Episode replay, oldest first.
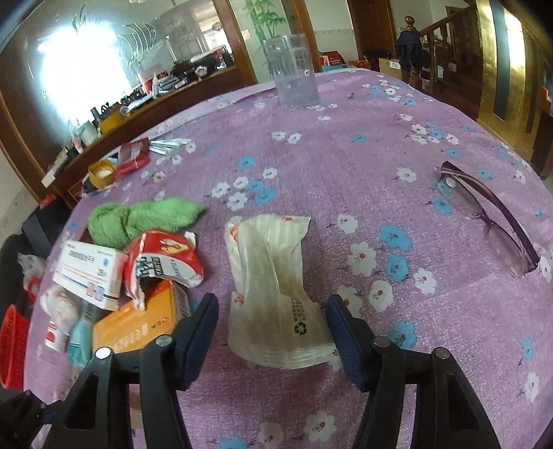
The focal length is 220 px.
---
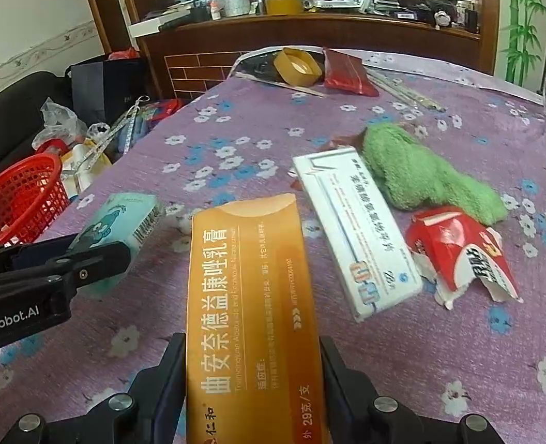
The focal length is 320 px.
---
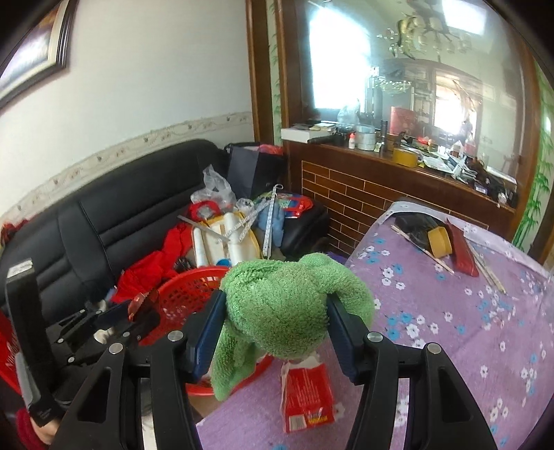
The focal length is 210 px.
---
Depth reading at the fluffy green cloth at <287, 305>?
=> 10.5 cm
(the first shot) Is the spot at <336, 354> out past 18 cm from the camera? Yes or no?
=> no
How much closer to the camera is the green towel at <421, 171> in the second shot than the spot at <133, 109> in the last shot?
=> 59.3 cm
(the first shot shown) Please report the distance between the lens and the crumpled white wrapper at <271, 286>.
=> 11.4 cm
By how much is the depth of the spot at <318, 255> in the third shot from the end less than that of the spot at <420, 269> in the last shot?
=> 19.2 cm
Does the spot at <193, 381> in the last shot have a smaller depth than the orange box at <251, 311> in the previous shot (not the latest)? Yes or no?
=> yes
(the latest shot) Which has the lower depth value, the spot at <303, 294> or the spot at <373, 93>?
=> the spot at <303, 294>
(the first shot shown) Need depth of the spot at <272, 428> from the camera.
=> 8.4 cm
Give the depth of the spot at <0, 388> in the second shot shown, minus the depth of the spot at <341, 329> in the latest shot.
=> 6.8 cm
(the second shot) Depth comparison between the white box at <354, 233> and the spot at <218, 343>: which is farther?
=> the white box at <354, 233>
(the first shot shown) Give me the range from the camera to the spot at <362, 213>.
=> 17.3 cm
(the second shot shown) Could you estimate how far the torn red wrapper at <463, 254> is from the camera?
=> 17.5 cm
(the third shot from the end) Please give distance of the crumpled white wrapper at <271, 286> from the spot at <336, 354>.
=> 5.5 cm
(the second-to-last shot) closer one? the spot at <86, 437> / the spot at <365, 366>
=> the spot at <86, 437>
